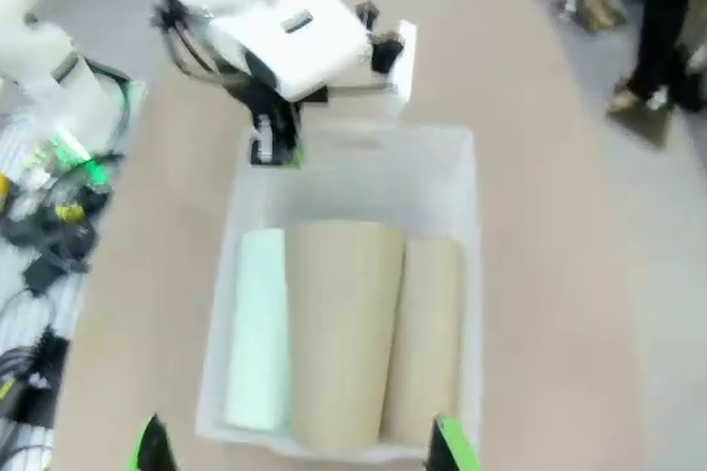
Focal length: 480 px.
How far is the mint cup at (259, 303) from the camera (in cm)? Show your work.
Physical span ~ 15.6 cm
Endpoints: (256, 430), (262, 230)
Apparent span = sqrt((262 - 256)**2 + (430 - 230)**2) = 200 px
Depth = focal length * physical span / apparent span = 480 * 15.6 / 200 = 37.4 cm
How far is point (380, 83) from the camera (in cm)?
55.2
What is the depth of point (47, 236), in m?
0.70
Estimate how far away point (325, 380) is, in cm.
30.7
